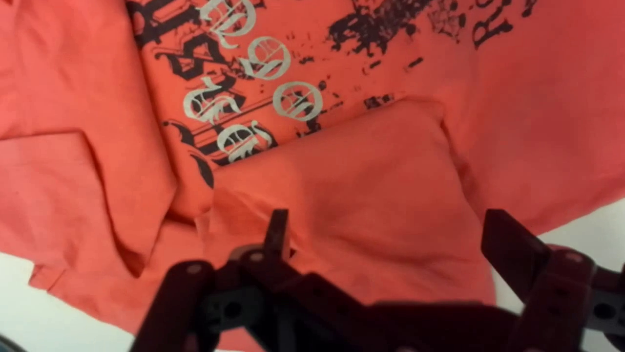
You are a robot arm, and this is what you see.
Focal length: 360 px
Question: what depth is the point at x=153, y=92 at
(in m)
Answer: 0.199 m

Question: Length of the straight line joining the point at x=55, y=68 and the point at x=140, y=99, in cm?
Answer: 4.6 cm

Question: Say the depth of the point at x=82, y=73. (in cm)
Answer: 18.7 cm

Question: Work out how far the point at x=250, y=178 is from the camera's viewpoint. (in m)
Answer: 0.201 m

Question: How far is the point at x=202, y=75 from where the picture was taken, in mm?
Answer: 193 mm

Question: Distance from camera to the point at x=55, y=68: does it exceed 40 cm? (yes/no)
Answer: no

